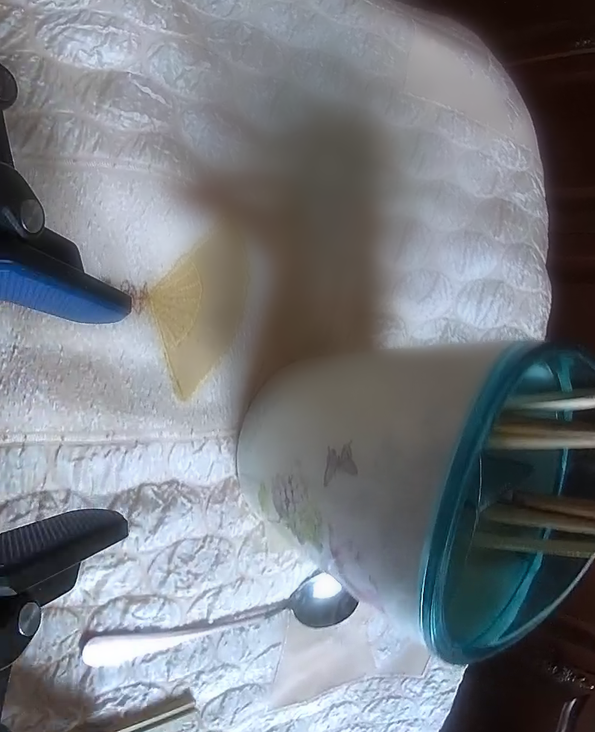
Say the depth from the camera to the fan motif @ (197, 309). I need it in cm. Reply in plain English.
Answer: From the look of it, the fan motif @ (197, 309) is 18.0 centimetres from the camera.
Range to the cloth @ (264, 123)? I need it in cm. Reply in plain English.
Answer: In camera coordinates, the cloth @ (264, 123) has a depth of 19.3 centimetres.
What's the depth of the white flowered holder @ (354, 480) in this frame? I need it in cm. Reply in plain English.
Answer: The distance from the camera to the white flowered holder @ (354, 480) is 13.9 centimetres.
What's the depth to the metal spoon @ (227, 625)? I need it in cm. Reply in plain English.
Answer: In this image, the depth of the metal spoon @ (227, 625) is roughly 20.5 centimetres.
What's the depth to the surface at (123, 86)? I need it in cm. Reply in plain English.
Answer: In this image, the depth of the surface at (123, 86) is roughly 14.8 centimetres.
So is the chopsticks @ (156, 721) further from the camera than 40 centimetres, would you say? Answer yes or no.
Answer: No.
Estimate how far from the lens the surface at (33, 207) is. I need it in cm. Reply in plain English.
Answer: Measured from the camera, the surface at (33, 207) is 7.5 centimetres away.
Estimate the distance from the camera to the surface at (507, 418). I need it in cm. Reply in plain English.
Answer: The camera's distance to the surface at (507, 418) comes out to 17.9 centimetres.
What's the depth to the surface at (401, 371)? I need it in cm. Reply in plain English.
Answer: From the viewpoint of this photo, the surface at (401, 371) is 15.2 centimetres away.
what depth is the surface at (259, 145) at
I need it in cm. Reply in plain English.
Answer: The surface at (259, 145) sits 19.2 centimetres from the camera.
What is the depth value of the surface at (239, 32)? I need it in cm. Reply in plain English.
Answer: The image puts the surface at (239, 32) at a depth of 17.9 centimetres.
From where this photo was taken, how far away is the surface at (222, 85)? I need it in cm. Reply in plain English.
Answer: In camera coordinates, the surface at (222, 85) has a depth of 17.7 centimetres.
